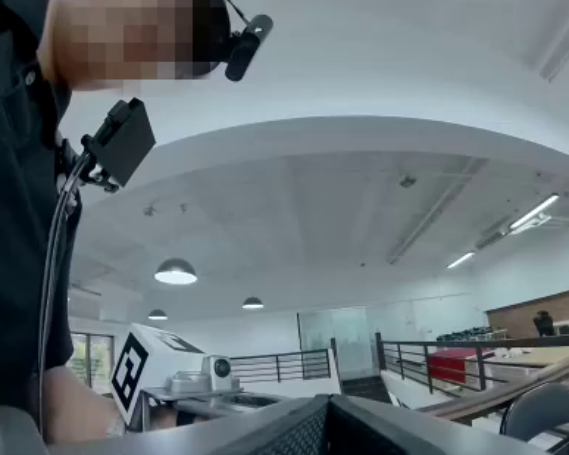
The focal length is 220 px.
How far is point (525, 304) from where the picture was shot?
3346 millimetres

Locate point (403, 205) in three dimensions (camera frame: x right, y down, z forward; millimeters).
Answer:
(2154, -490, 3783)

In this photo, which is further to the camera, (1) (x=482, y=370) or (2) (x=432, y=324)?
(2) (x=432, y=324)

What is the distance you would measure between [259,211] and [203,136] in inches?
115.74

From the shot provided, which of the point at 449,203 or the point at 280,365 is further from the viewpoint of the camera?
the point at 280,365

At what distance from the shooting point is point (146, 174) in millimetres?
1291

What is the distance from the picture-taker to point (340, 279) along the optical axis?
243.84 inches

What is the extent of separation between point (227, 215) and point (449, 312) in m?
6.622

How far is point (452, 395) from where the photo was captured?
6.102 feet

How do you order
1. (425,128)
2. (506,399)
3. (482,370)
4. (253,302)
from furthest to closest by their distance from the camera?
1. (253,302)
2. (482,370)
3. (425,128)
4. (506,399)

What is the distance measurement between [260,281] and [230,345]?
2.108 metres

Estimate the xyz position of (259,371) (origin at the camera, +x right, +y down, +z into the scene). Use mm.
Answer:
(-885, 4095, 5604)

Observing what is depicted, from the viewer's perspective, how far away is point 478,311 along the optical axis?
494.7 centimetres

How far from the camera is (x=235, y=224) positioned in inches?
172.41

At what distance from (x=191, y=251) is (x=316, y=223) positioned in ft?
9.780

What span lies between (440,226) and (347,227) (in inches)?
83.04

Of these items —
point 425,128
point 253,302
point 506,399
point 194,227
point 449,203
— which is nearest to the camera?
point 506,399

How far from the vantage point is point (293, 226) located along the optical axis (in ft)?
14.743

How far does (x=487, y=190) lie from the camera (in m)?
2.971

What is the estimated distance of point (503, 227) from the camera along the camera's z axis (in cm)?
310.3

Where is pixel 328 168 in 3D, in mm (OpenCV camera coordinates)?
(602, -849, 3169)

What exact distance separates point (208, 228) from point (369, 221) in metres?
3.209

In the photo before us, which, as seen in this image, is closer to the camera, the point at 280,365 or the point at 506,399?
the point at 506,399
